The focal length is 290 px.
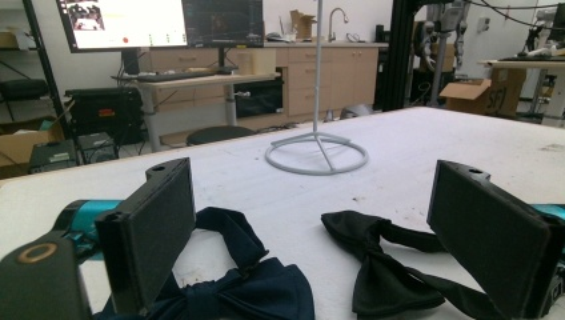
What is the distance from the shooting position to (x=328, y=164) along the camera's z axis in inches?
13.61

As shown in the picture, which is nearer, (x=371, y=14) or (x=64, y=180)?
(x=64, y=180)

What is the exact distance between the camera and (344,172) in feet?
1.114

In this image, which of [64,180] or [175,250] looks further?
[64,180]

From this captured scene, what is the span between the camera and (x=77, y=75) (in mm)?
2555

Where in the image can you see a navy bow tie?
[228, 295]

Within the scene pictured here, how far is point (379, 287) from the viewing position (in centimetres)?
16.0

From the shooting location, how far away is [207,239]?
22.1 centimetres

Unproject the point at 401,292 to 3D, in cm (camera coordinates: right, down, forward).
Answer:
(6.3, 7.0, 15.3)

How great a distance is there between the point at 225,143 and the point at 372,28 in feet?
12.092

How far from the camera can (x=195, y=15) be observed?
5.687 feet

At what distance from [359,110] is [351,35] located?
4.544ft

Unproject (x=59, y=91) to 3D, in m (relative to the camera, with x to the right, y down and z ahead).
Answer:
(-1.948, -0.597, 2.500)

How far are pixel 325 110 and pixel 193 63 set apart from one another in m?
1.548

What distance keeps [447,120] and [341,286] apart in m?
0.516

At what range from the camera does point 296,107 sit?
3.130 metres

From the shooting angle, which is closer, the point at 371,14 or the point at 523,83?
the point at 523,83

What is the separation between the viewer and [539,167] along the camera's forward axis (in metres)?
0.346
